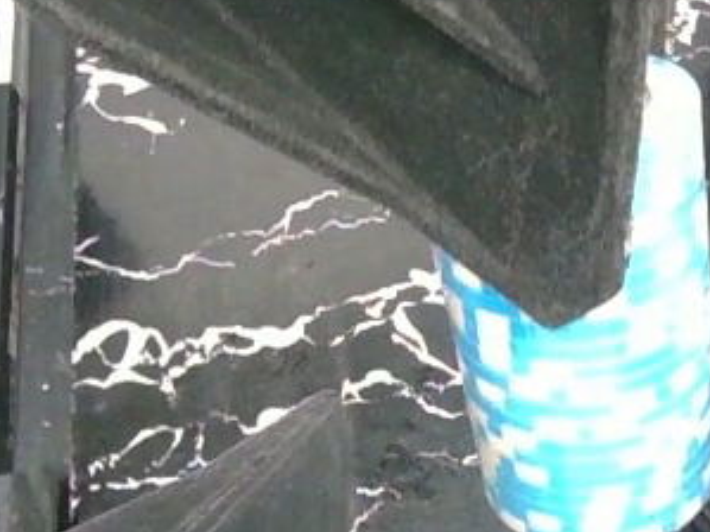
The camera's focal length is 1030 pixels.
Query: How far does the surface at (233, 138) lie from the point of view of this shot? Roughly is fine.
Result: 46 cm
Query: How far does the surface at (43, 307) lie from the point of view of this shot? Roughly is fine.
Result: 45 cm
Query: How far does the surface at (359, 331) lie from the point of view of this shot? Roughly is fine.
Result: 41 cm
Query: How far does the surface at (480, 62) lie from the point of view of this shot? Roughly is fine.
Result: 10 cm
